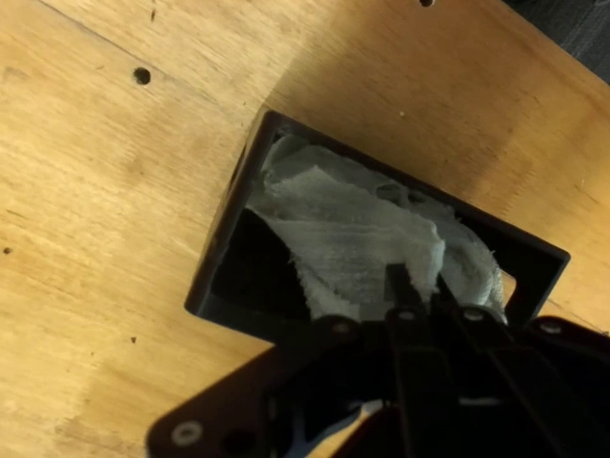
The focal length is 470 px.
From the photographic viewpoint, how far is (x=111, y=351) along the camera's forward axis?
31.6 cm

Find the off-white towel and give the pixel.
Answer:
(355, 238)

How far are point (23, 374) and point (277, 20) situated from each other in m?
0.276

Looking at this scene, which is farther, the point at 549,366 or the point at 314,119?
the point at 314,119

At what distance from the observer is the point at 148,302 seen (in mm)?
309

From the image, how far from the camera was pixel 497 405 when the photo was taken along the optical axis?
0.308ft

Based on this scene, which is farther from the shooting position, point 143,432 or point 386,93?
point 143,432

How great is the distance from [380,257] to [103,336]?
22.0cm

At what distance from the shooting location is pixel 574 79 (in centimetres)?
29.8

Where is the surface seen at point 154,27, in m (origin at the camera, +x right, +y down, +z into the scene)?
(-0.084, -0.113, 0.267)

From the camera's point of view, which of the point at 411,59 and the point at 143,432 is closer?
the point at 411,59

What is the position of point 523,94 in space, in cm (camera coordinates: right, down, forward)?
(14.2, -8.7, 29.7)

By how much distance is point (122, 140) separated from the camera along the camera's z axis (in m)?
0.281

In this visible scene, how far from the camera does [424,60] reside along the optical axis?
0.285 metres

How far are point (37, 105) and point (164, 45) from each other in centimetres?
8.0

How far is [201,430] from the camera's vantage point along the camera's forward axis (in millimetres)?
86

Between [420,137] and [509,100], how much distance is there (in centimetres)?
6.3

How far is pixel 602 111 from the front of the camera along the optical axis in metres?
0.305
